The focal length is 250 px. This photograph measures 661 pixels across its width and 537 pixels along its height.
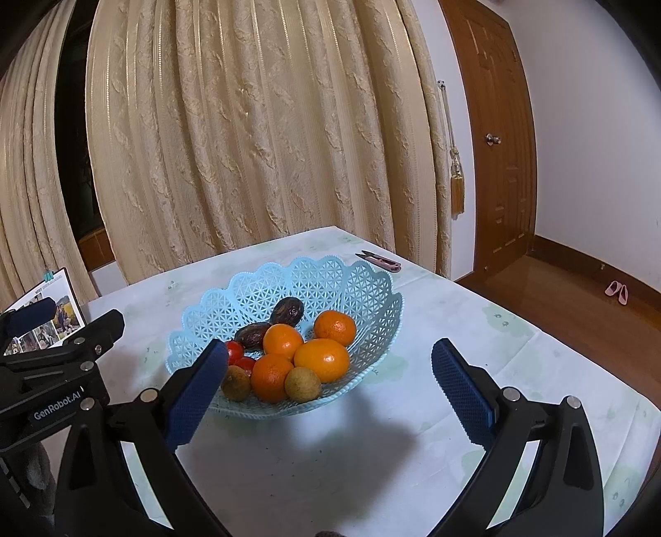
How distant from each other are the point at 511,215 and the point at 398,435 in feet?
6.321

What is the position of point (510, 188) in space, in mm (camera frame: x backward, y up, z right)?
(-1375, 578, 1287)

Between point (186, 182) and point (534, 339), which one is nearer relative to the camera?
point (534, 339)

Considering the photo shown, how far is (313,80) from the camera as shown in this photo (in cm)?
62.5

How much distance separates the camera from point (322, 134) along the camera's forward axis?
2.332 ft

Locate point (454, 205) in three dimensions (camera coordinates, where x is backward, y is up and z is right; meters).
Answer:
(-1.124, 0.325, 0.630)

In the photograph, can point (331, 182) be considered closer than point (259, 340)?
No

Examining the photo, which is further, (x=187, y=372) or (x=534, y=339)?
(x=534, y=339)

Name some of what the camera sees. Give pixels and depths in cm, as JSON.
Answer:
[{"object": "snips", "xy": [382, 261], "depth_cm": 39.6}, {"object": "blue basket", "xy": [331, 273], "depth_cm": 30.0}]

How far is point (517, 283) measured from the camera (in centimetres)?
146.4

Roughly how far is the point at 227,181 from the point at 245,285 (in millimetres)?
546

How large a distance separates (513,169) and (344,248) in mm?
1678

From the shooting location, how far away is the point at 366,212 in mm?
877

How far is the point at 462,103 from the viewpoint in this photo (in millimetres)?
986

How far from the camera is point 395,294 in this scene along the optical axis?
213 millimetres

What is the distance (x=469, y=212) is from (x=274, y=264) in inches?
51.44

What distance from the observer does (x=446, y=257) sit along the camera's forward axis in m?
0.981

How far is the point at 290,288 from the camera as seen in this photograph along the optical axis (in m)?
0.311
